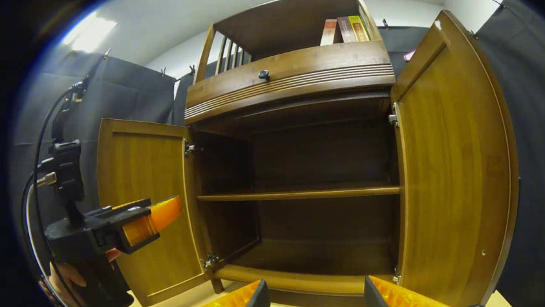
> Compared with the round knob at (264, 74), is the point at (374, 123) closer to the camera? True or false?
False.
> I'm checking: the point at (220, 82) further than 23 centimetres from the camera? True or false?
True.
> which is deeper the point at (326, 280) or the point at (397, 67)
The point at (397, 67).
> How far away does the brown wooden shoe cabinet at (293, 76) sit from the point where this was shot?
46.5 centimetres.
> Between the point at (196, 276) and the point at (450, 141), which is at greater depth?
The point at (196, 276).
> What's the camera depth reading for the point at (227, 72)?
56.1 centimetres.
